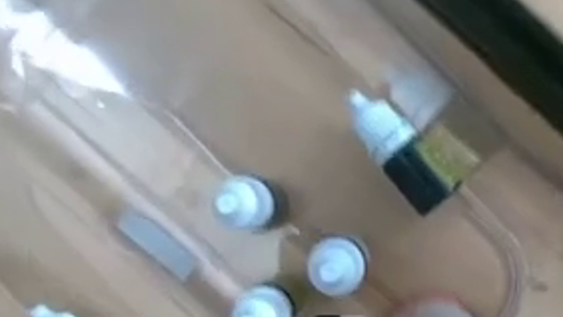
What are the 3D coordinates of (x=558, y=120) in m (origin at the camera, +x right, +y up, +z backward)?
(0.099, 0.014, -0.221)

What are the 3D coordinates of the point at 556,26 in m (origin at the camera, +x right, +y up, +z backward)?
(0.094, 0.046, -0.213)

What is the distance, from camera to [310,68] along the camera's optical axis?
0.244m

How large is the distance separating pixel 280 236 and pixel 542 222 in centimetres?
9.6

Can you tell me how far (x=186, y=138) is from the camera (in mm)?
251

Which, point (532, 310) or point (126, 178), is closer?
point (532, 310)

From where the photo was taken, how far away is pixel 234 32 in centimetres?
25.0

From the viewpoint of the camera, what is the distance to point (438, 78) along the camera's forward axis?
9.22 inches

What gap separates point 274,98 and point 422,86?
54 mm

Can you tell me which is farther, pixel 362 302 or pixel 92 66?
pixel 92 66

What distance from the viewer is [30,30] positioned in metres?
0.265

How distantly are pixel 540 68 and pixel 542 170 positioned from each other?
0.120 ft

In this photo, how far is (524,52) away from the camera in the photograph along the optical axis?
0.219m

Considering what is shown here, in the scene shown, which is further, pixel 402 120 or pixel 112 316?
pixel 112 316

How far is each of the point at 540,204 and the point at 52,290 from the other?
184 mm

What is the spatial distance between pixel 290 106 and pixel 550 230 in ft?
0.346

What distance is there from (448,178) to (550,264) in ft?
0.170

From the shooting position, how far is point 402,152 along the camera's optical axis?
0.222 metres

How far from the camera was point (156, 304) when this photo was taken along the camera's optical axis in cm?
24.9

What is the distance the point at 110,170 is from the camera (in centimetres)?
25.6

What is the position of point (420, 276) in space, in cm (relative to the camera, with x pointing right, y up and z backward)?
(5.1, -4.3, -23.0)
